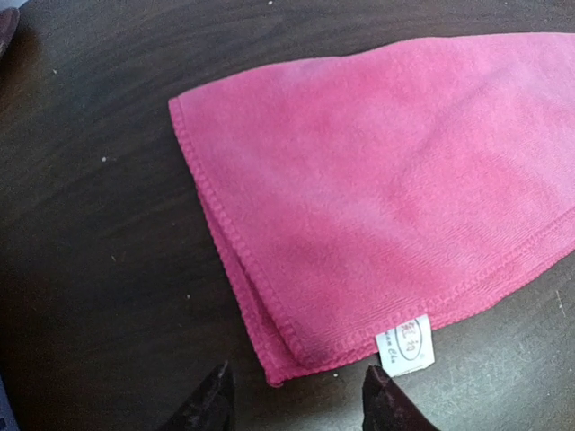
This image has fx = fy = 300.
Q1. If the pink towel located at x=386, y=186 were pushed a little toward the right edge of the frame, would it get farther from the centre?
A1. yes

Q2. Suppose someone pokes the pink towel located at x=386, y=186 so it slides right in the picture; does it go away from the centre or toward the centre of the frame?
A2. away from the centre

